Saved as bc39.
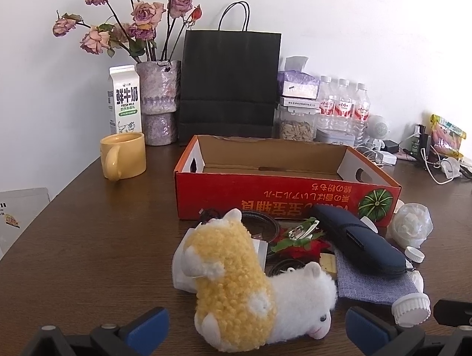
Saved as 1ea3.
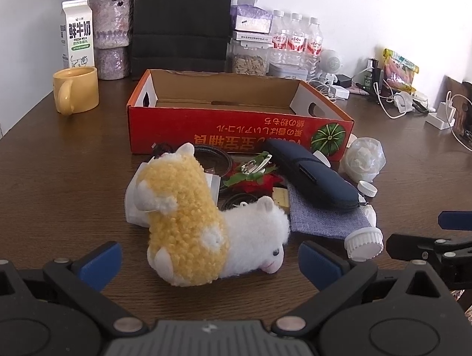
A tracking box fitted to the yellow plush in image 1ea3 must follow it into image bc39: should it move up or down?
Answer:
down
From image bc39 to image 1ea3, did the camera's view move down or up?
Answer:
down
